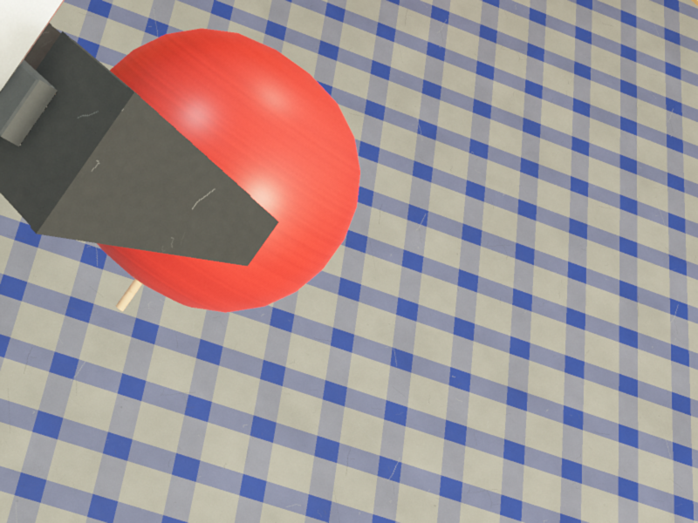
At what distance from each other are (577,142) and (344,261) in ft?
1.191

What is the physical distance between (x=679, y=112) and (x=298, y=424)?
27.24 inches

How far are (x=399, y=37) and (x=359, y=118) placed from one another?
0.464 ft

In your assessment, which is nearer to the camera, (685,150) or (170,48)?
(170,48)

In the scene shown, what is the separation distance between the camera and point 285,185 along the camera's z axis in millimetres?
409

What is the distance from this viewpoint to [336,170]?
1.382 ft

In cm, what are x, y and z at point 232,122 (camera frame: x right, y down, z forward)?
(-2.9, -3.5, 40.4)

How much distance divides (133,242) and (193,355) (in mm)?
1046

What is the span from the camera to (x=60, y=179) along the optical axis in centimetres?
33.0

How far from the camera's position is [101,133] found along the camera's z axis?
32.7 centimetres

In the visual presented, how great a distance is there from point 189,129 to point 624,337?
4.106ft

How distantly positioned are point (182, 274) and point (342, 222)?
4.6 cm

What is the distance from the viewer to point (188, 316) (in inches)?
55.83

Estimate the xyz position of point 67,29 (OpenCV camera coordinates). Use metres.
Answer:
(-0.272, -0.224, 1.556)

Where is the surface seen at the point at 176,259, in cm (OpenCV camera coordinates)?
(-4.4, -0.1, 41.2)

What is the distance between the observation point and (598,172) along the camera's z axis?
173.6 centimetres

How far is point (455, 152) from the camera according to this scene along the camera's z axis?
65.65 inches

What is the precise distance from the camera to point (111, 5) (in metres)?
1.597

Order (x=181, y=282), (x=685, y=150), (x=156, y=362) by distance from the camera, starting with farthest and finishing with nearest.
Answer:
(x=685, y=150) > (x=156, y=362) > (x=181, y=282)

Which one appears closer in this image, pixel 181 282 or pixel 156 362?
pixel 181 282

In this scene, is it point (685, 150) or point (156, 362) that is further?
point (685, 150)

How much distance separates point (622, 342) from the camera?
5.268 ft

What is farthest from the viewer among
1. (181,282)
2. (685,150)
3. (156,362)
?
(685,150)
